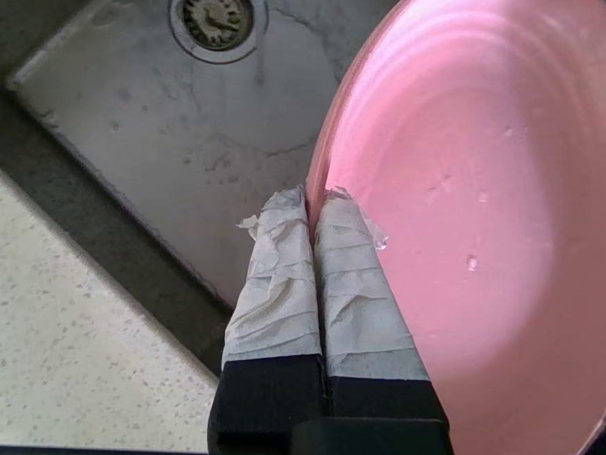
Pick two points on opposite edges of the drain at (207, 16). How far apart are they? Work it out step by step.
True span ~ 10.8 cm
Endpoints: (169, 16), (253, 16)
Span in pixels = 253 - 169 = 84 px
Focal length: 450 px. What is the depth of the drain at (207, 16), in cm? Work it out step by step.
Depth = focal length * true span / span in pixels = 450 * 10.8 / 84 = 57.9 cm
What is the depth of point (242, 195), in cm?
56.3
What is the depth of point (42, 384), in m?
0.303
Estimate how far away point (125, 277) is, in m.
0.345
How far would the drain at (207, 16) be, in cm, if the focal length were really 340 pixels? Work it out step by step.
Depth = focal length * true span / span in pixels = 340 * 10.8 / 84 = 43.7 cm
